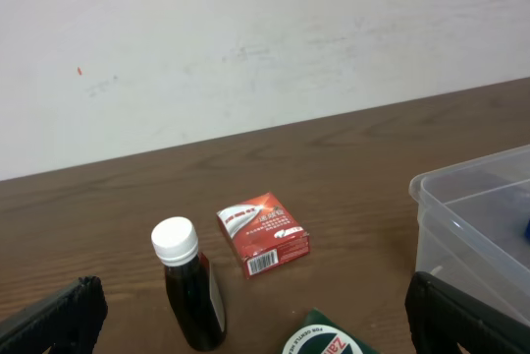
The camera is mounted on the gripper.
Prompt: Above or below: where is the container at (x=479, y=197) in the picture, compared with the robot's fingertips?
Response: above

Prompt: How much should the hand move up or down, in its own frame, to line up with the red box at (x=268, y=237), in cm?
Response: down: 11.9 cm

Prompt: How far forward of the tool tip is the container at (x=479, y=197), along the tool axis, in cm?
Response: 17.1 cm

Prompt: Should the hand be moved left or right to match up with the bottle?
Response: left

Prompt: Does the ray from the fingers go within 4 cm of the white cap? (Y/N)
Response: N

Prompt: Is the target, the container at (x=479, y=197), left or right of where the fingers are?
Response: right

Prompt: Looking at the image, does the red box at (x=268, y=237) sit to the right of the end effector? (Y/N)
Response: Y

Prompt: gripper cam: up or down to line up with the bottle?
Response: down

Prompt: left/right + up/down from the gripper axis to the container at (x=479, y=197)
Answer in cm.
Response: right: 20.3 cm; down: 6.5 cm

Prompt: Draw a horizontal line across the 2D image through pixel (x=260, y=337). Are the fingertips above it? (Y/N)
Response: Y

